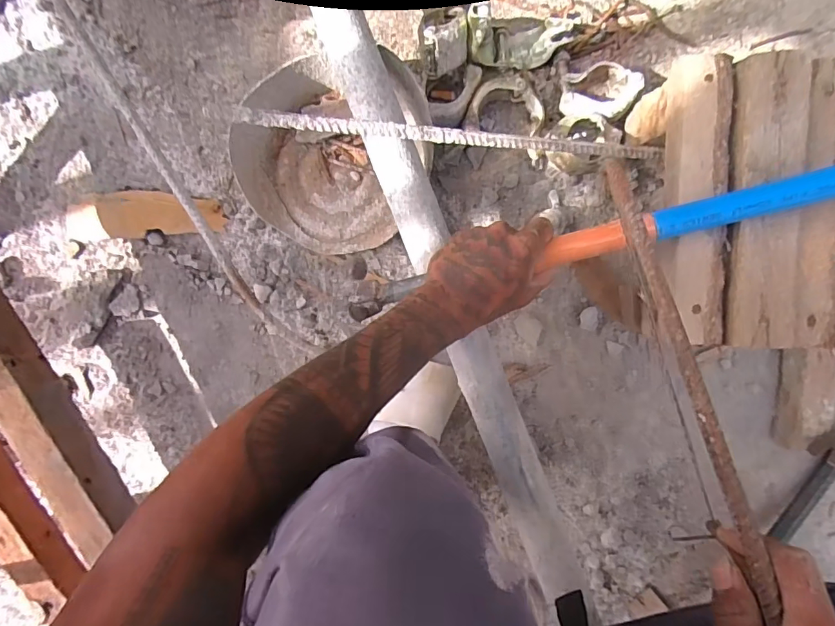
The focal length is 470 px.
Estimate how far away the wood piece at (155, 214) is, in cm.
59.6
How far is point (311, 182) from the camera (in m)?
0.497
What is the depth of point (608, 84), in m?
0.511
